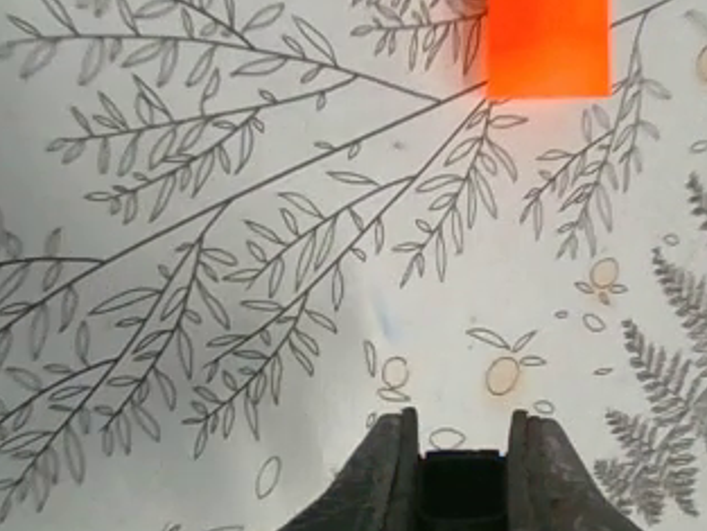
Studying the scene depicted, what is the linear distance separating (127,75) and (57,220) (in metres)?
0.02

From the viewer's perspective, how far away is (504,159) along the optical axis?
0.19 m

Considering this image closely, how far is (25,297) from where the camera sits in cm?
14.7

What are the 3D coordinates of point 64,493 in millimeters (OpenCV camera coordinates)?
(-43, 35, 154)

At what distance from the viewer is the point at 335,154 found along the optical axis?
170 mm

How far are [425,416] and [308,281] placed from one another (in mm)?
38

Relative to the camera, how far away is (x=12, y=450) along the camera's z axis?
0.488 ft

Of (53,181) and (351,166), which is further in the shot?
(351,166)

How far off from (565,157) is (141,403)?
0.317 feet

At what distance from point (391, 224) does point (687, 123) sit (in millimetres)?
82

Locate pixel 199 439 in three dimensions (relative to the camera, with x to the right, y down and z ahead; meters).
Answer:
(-0.025, 0.029, 0.164)

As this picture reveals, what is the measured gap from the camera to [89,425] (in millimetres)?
154

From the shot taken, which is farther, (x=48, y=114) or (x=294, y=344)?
(x=294, y=344)

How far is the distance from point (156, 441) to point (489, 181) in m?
0.08

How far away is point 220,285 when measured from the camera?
16.2cm

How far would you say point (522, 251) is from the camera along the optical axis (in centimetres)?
19.5

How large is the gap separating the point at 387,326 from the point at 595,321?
0.179 ft

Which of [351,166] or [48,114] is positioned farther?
[351,166]

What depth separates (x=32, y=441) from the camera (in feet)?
0.49

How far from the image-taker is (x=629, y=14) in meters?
0.20

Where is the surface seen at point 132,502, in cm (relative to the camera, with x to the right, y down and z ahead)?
(-3.5, 3.8, 15.9)
